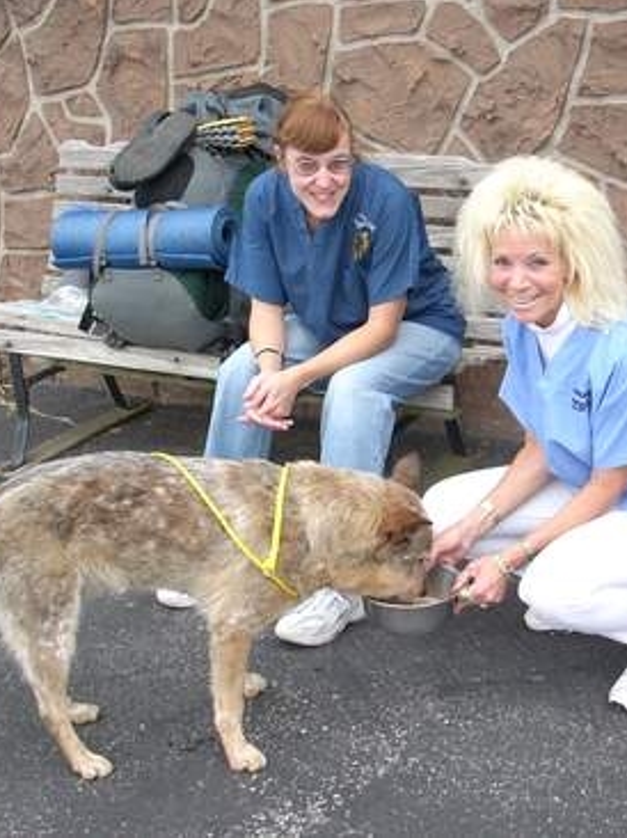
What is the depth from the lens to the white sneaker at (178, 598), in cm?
414.1
